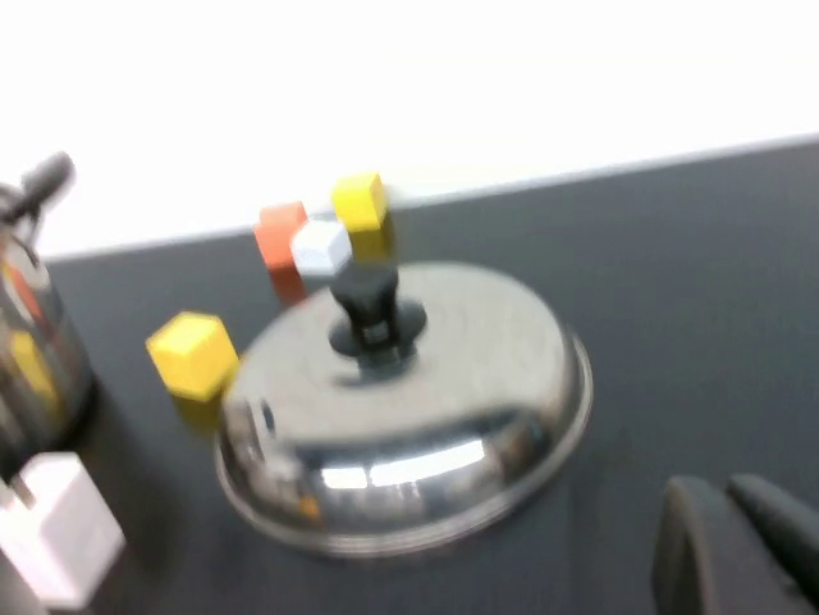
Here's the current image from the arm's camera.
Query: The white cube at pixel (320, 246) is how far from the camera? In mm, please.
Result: 589mm
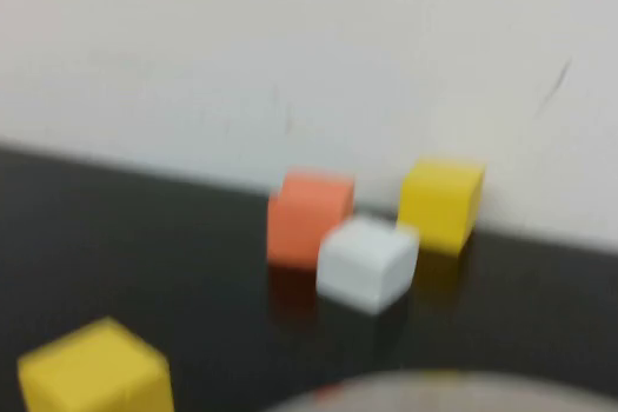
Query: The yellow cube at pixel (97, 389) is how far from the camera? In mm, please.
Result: 219mm
